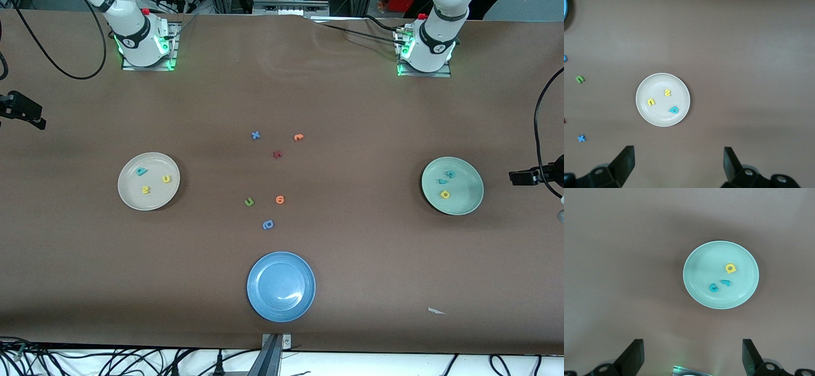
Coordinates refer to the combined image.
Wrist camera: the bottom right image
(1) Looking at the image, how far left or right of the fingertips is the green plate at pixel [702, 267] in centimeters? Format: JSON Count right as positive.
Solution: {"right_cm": 0.4}
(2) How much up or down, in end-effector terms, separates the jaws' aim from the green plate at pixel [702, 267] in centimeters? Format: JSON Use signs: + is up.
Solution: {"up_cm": 6.8}
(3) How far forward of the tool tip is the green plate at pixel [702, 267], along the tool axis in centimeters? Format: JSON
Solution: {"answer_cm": 29.9}
